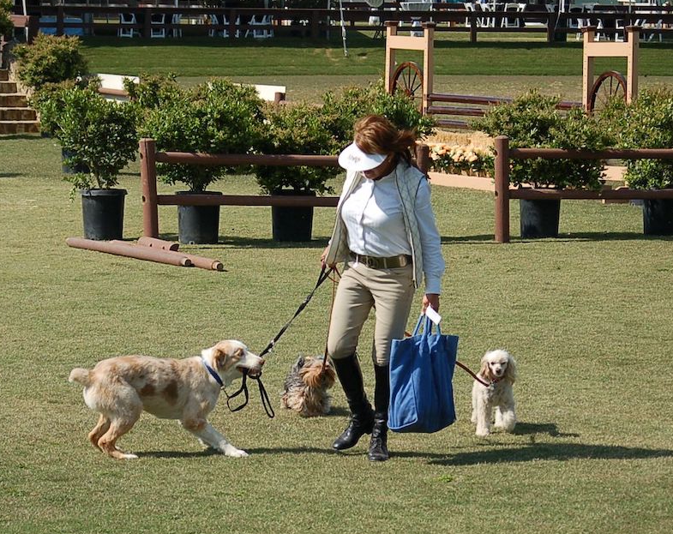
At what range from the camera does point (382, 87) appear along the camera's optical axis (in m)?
16.6

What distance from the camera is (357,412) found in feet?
23.1

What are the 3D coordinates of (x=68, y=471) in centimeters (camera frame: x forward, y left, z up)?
(659, 137, -104)

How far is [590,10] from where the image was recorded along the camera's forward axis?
5335cm

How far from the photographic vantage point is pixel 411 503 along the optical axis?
607cm

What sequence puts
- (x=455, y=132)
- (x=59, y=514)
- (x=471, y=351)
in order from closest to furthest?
(x=59, y=514) → (x=471, y=351) → (x=455, y=132)

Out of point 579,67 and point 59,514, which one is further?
point 579,67

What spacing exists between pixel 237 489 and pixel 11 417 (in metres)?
1.97

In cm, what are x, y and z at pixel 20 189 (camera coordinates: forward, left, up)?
(1884, 462, 113)

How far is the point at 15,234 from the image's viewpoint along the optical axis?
49.2 ft

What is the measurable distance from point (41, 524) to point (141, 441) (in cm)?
150

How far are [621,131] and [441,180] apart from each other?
487cm

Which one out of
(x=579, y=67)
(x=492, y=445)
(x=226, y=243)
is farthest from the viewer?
(x=579, y=67)

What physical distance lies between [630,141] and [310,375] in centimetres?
853

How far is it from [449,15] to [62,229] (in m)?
30.4

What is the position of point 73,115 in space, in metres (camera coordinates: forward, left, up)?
(14.80, 3.02, 1.74)

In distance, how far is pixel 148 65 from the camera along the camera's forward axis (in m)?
36.4

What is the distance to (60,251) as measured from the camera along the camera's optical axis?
45.5 ft

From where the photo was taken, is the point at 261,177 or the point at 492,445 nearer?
the point at 492,445

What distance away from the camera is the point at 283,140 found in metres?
14.6

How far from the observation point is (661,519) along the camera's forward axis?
5799mm

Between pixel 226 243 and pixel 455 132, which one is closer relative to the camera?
pixel 226 243

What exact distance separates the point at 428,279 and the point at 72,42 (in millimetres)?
20846
